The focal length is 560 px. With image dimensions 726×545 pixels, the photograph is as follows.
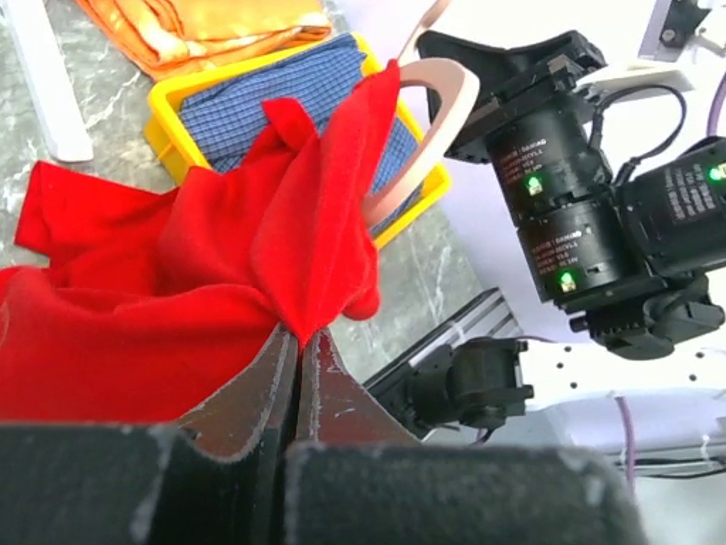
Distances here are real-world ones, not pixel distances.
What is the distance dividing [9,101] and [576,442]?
855 mm

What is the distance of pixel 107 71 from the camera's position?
0.520 m

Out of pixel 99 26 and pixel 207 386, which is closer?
pixel 207 386

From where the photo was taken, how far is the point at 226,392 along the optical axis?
92 millimetres

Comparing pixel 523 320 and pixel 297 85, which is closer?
pixel 297 85

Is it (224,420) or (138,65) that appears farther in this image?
(138,65)

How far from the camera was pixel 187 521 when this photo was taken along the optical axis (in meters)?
0.043

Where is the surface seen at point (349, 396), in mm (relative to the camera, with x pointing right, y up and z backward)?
(-2, -21, -93)

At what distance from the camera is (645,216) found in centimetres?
29.6

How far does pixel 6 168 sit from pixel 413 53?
1.083 ft

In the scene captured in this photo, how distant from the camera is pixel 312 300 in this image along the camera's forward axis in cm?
13.8

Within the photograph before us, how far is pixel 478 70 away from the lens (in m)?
0.355

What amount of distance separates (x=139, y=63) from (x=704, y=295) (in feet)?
1.720

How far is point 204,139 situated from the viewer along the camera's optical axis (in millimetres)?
518

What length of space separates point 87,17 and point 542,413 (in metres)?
0.792

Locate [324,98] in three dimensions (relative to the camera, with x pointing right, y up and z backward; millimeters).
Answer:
(-46, 201, -640)

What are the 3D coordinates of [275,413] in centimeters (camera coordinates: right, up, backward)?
(-1.3, -2.2, -8.5)

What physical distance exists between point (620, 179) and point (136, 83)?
453 millimetres

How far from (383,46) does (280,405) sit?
34.02 inches

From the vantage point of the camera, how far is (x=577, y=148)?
32.0 cm

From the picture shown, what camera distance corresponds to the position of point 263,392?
0.305 ft

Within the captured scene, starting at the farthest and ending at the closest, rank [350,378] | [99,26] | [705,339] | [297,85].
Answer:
[297,85] → [99,26] → [705,339] → [350,378]

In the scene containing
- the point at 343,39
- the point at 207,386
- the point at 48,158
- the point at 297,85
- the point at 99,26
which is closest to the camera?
the point at 207,386
